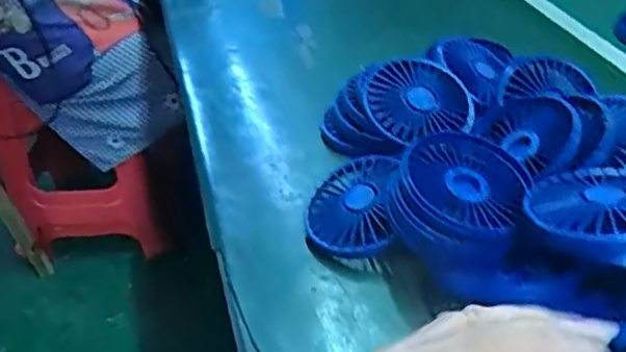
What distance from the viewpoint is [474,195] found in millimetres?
407

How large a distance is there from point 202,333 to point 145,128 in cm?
42.4

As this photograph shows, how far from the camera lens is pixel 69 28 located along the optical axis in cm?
105.7

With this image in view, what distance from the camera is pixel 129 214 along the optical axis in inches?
52.97

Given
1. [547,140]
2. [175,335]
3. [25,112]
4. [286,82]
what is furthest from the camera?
[175,335]

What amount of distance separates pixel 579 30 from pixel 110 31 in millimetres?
812

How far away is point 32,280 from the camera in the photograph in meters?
1.359

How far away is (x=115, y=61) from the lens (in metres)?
1.164

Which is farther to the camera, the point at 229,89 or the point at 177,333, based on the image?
the point at 177,333

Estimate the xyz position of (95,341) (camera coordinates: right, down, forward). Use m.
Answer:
(-0.438, 0.331, 1.273)

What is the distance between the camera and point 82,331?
1.290 metres

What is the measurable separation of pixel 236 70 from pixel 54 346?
90.7 cm

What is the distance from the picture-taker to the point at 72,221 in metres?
1.320

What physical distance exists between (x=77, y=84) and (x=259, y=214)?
0.809 meters

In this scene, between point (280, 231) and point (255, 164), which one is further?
point (255, 164)

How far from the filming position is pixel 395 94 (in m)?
0.491

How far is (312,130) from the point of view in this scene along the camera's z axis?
22.16 inches

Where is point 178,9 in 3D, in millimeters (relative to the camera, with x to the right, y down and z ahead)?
(-178, -219, 836)

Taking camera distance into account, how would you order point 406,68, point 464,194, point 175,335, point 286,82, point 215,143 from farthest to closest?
point 175,335
point 286,82
point 215,143
point 406,68
point 464,194

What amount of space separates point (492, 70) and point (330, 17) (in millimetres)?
256

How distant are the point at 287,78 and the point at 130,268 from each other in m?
0.809

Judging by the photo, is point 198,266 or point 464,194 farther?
point 198,266

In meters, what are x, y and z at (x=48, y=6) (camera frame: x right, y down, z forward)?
(-0.427, -0.273, 1.022)
